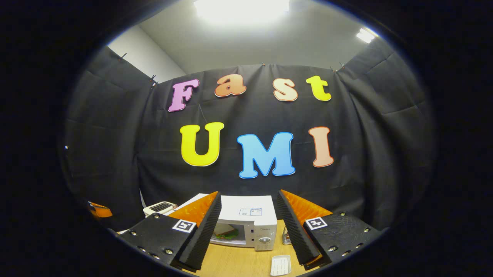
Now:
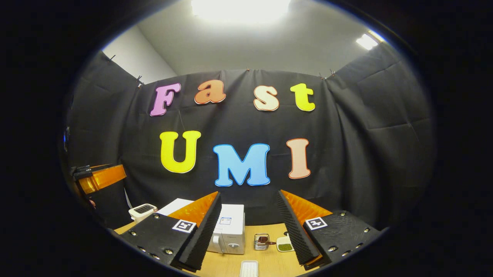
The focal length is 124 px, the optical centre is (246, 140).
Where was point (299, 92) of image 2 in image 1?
[315, 84]
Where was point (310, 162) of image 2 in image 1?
[333, 150]
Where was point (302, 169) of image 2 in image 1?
[326, 156]
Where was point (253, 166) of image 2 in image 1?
[278, 155]
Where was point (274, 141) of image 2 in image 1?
[296, 130]
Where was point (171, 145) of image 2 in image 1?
[193, 138]
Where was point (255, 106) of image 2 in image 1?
[276, 97]
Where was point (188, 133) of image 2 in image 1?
[211, 125]
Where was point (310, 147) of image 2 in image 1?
[331, 134]
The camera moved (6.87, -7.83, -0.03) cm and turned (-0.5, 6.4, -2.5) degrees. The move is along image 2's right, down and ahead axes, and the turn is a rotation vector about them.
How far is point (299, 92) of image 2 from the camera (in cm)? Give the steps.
Match in image 1: (315, 84)
Lens distortion: too large to triangulate
Depth: about 88.9 cm
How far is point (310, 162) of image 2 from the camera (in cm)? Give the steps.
Match in image 1: (333, 150)
Lens distortion: too large to triangulate
Depth: about 78.1 cm
